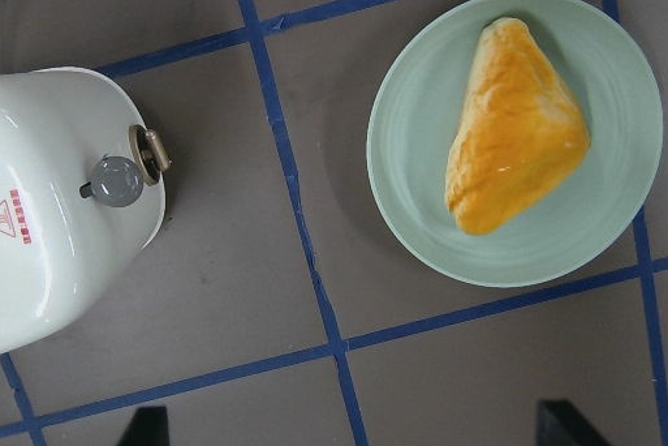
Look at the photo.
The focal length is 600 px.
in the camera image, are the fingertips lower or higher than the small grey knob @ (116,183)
lower

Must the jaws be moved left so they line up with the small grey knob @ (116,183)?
yes

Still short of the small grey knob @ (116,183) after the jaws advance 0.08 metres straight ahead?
yes

